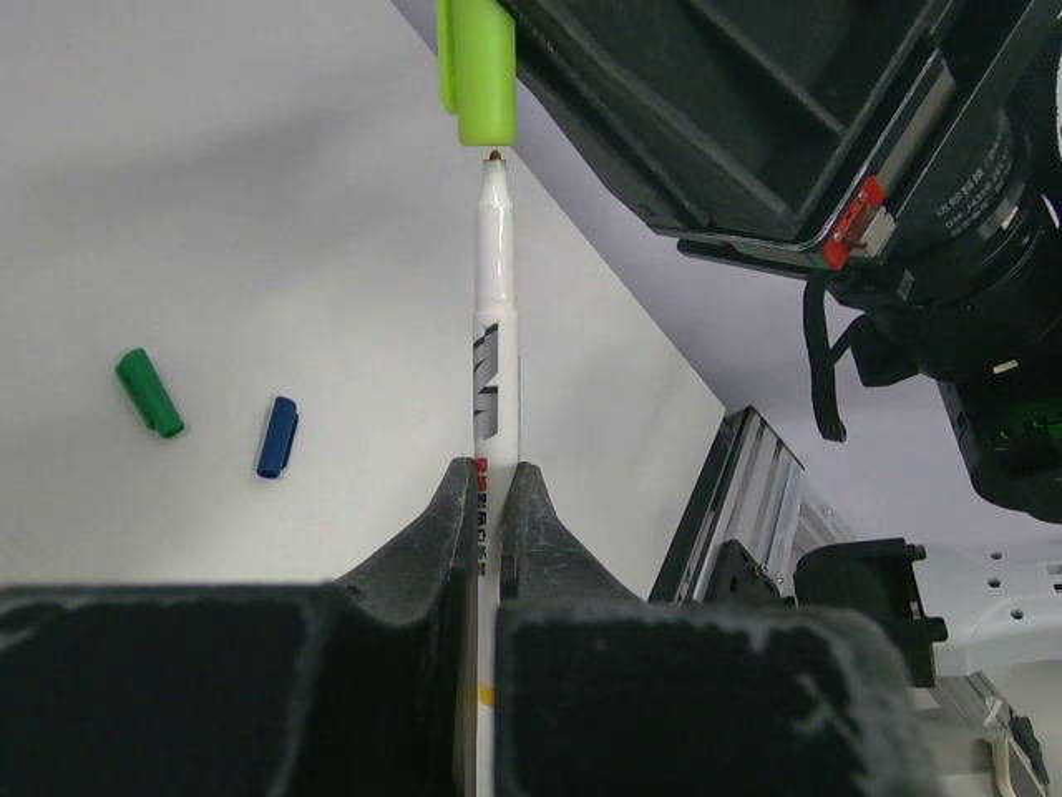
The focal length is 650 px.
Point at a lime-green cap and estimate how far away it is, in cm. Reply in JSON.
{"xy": [477, 32], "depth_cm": 11.4}
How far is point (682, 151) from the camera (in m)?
0.127
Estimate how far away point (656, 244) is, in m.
0.641
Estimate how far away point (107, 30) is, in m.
0.370
